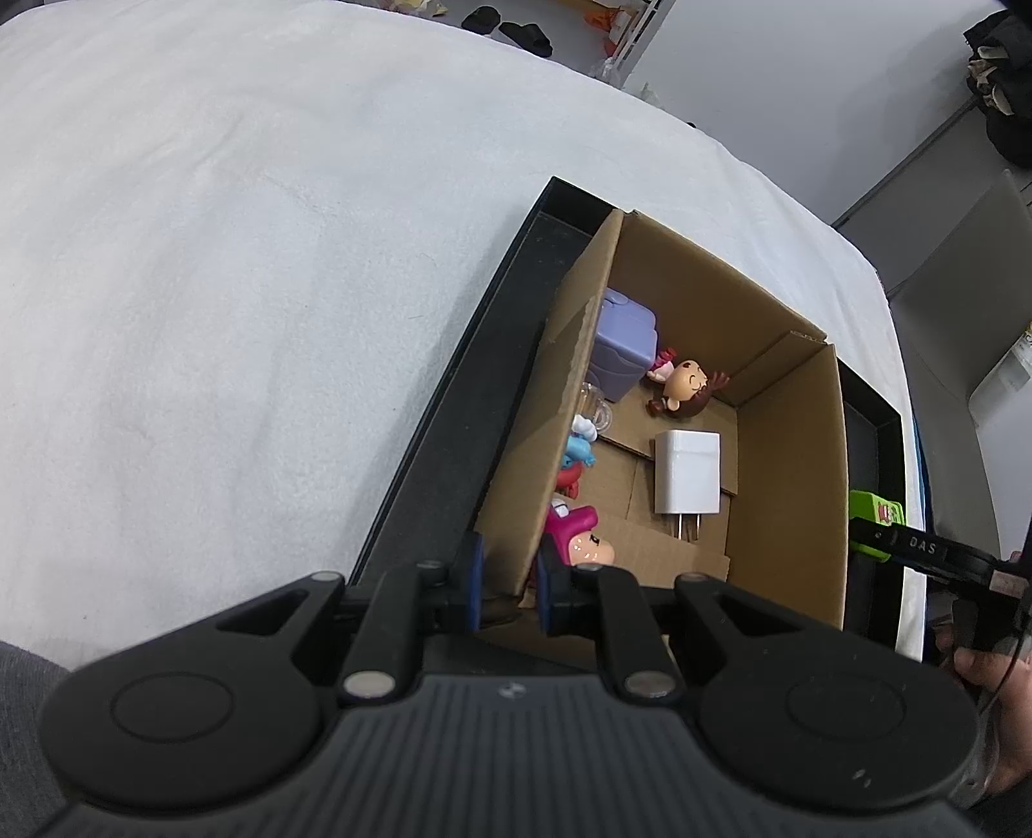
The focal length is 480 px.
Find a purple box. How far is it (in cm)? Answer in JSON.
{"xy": [622, 345], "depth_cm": 23.0}
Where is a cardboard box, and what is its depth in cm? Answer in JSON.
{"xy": [793, 489], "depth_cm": 22.1}
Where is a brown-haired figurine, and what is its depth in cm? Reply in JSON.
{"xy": [687, 383], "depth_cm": 25.5}
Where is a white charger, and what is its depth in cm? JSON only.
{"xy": [687, 471], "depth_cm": 23.9}
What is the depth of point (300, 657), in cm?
6.7
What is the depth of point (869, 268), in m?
0.52
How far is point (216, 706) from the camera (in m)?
0.05
